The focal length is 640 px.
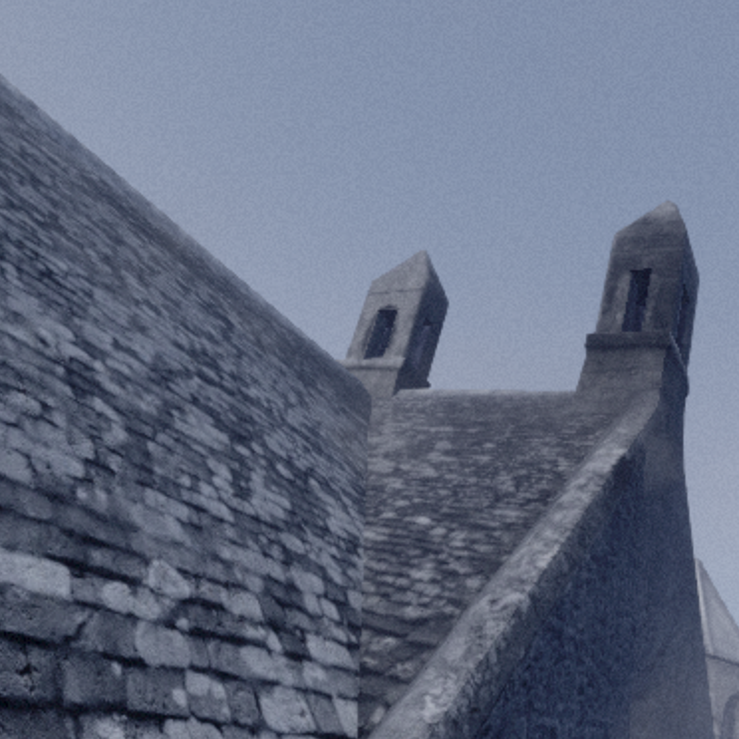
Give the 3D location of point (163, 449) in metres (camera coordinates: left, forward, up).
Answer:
(1.59, 4.91, -0.64)

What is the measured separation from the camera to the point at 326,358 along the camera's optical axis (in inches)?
511

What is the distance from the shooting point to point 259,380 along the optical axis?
813 centimetres

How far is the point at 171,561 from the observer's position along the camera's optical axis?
3.99 metres

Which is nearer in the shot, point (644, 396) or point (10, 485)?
point (10, 485)

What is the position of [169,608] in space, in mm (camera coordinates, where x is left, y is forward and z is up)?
(1164, 3656, -1414)

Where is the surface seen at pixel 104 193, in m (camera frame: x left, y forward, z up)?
(3.57, 8.80, 2.34)

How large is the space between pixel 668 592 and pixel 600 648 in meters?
3.83

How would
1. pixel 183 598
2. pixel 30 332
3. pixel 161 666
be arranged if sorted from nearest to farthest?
1. pixel 161 666
2. pixel 183 598
3. pixel 30 332

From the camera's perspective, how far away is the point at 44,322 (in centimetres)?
482

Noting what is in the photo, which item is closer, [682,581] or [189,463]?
[189,463]

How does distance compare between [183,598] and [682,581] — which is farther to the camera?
[682,581]

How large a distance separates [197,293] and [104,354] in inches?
145

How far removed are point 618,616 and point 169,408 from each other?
5868 millimetres

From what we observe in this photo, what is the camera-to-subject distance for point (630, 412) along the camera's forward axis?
31.1 feet

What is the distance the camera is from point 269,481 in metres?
6.13

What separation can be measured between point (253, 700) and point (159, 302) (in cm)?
469

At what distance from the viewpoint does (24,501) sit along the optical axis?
3344 millimetres

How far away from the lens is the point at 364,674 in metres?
4.89

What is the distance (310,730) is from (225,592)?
1.03 m

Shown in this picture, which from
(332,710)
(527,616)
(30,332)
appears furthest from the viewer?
(527,616)

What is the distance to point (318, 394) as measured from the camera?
10.2 m

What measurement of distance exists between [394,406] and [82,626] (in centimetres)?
999
